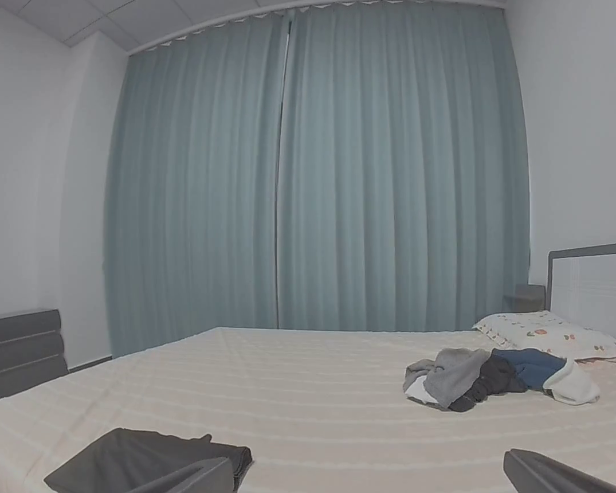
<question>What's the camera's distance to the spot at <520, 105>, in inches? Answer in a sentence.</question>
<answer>From where the picture was taken, the spot at <520, 105> is about 68.4 inches away.</answer>
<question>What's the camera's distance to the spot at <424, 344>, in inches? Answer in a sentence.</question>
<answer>From where the picture was taken, the spot at <424, 344> is about 46.2 inches away.</answer>
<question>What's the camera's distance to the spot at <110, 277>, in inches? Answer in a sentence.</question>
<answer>From where the picture was taken, the spot at <110, 277> is about 94.4 inches away.</answer>
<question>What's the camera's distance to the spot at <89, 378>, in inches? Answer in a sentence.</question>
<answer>From where the picture was taken, the spot at <89, 378> is about 32.2 inches away.</answer>
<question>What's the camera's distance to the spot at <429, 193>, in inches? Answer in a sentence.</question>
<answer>From where the picture was taken, the spot at <429, 193> is about 72.5 inches away.</answer>
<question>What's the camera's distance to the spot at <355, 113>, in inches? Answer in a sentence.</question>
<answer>From where the picture was taken, the spot at <355, 113> is about 79.3 inches away.</answer>
